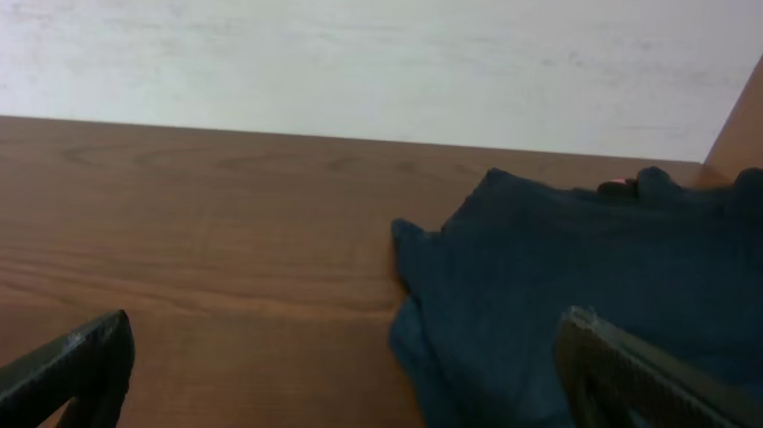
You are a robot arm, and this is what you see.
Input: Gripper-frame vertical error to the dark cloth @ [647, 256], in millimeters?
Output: 94 down
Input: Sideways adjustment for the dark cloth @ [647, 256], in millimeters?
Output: 213 right
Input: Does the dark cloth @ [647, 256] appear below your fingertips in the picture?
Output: no
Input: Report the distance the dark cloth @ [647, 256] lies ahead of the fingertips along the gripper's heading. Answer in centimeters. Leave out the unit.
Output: 17.9
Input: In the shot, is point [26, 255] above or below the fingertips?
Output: above
